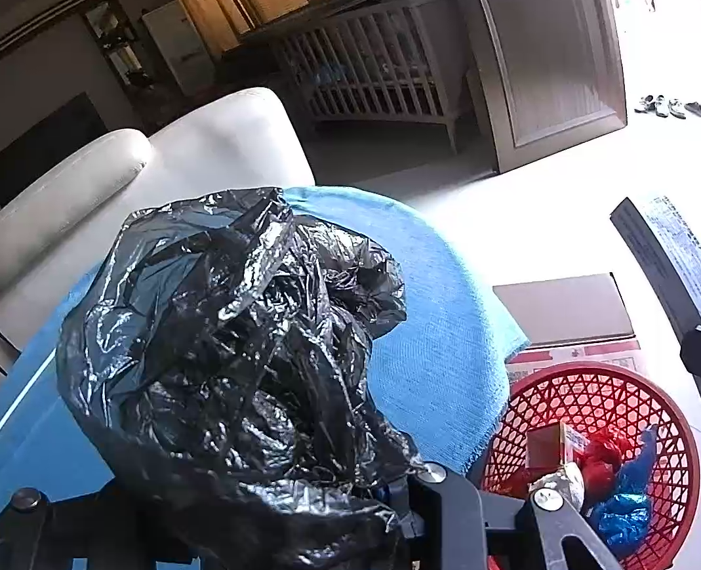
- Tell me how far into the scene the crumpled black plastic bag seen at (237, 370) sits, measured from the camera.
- 7.3cm
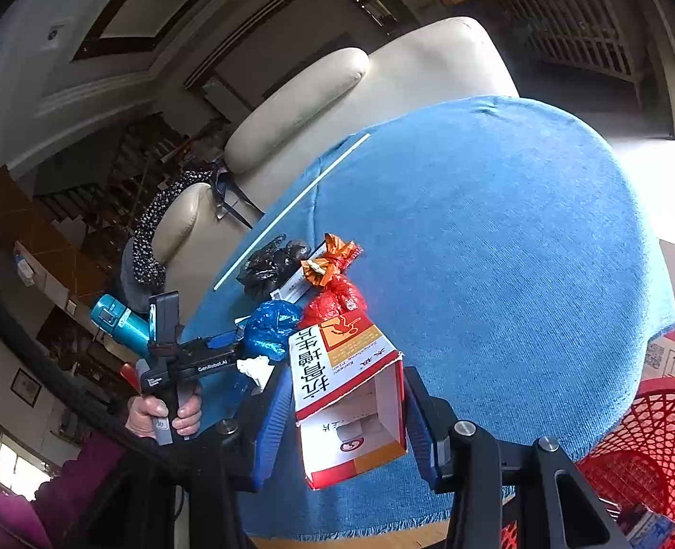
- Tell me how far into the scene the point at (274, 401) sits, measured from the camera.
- 9.0cm
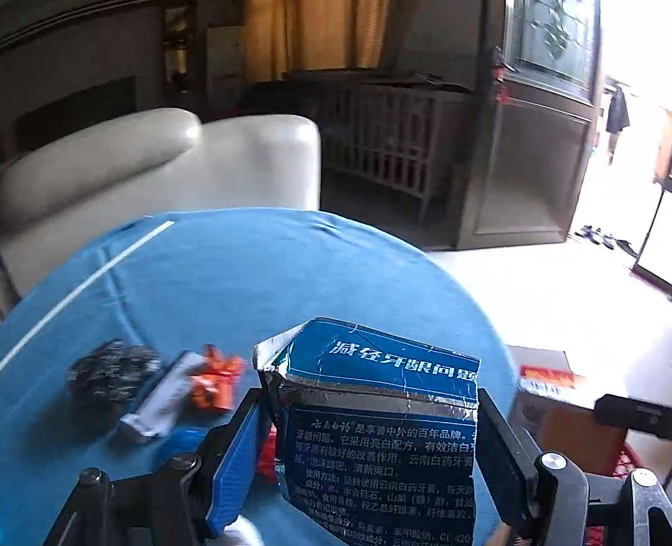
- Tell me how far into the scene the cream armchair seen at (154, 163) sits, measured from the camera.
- 66.6cm
